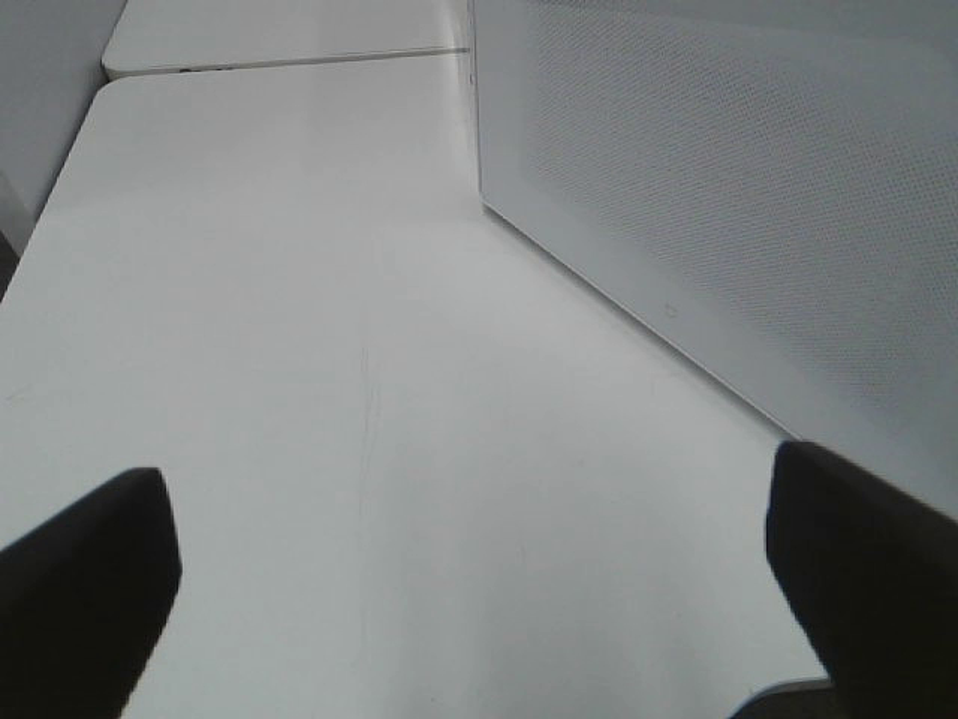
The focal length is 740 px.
how far to the white microwave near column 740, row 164 from the fingertips
Use mm.
Answer:
272 mm
